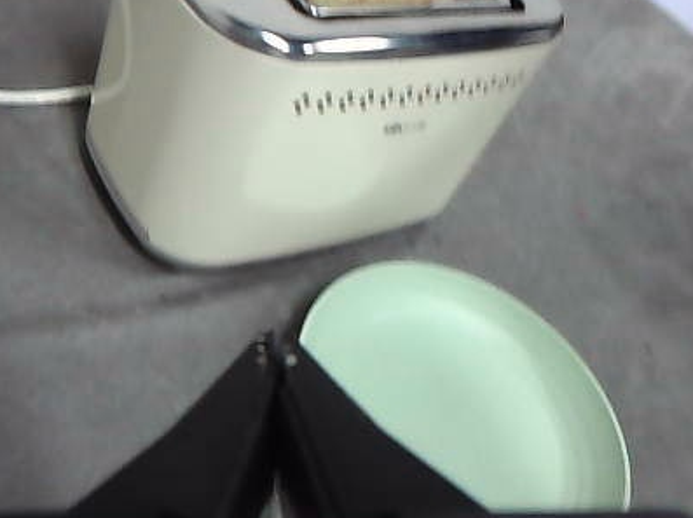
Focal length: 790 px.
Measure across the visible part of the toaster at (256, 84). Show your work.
Real span ≈ 24.6 cm
Edges: (101, 63), (504, 119)
Span in the image = √((504 − 101)² + (119 − 63)²) = 407 px
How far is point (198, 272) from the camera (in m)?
0.482
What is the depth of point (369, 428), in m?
0.097
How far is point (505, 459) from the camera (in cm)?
44.4
